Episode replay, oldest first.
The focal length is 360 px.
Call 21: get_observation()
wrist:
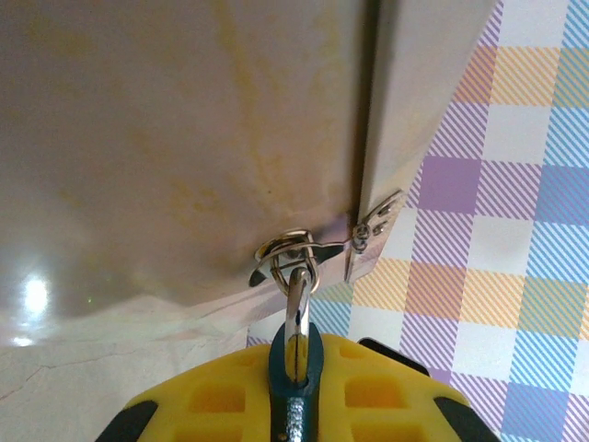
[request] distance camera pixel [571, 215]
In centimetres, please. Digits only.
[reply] 55.1
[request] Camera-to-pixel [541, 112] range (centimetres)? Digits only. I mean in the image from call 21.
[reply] 55.2
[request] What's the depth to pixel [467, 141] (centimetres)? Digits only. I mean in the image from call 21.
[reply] 57.6
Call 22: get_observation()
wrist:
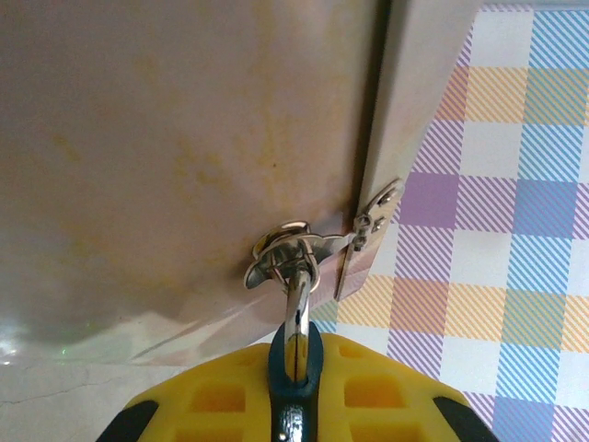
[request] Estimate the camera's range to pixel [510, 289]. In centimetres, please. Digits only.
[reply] 57.5
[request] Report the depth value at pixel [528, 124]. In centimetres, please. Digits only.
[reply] 57.0
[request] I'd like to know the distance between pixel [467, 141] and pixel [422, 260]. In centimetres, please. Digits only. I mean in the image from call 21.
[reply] 20.5
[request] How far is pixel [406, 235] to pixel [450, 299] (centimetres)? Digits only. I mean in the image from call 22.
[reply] 12.7
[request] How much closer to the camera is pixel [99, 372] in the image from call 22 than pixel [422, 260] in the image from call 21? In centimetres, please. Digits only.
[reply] 34.9
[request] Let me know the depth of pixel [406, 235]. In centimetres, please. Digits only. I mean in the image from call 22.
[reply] 59.9
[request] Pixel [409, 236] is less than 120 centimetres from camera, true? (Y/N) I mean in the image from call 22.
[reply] Y
